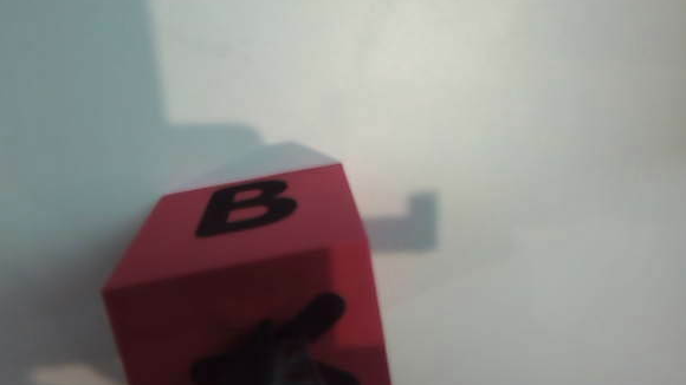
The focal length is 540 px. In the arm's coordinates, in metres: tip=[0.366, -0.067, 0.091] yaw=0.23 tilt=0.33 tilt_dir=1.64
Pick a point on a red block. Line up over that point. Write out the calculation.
Red block: at (227, 256)
Spot straight below the gripper: (280, 313)
Offset right in the image ~ -0.010 m
Offset up in the image ~ 0.010 m
Image right, in the arm's axes = (cos(yaw), sin(yaw)) = (cos(0.23), sin(0.23)) = (0.974, 0.228)
Image up, in the arm's axes = (-sin(yaw), cos(yaw)) = (-0.228, 0.974)
Move = offset right * image right + offset up * image up = -0.010 * (0.974, 0.228) + 0.010 * (-0.228, 0.974) = (-0.012, 0.007) m
Target = tip + move = (0.366, -0.067) + (-0.012, 0.007) = (0.354, -0.060) m
Distance to move = sqrt((-0.012)**2 + 0.007**2) = 0.014 m
Lined up before moving (within 0.02 m)? 0.014 < 0.02, so yes
